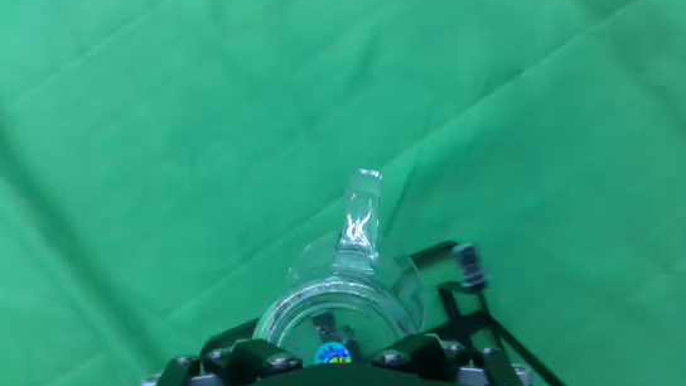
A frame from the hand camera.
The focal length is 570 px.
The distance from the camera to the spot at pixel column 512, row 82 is 40.1 cm.
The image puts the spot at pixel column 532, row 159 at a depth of 40.4 cm.
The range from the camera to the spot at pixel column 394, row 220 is 40.3 cm.
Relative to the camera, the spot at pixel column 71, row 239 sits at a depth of 39.3 cm.
